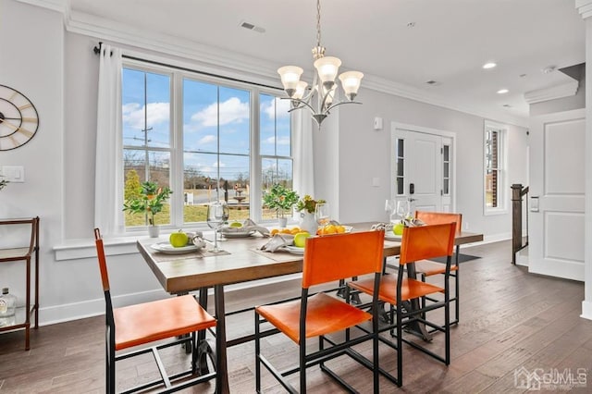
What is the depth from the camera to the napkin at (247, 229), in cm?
231.6
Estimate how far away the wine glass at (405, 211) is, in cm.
235.2
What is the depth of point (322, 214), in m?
2.199
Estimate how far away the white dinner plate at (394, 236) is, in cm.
211.2
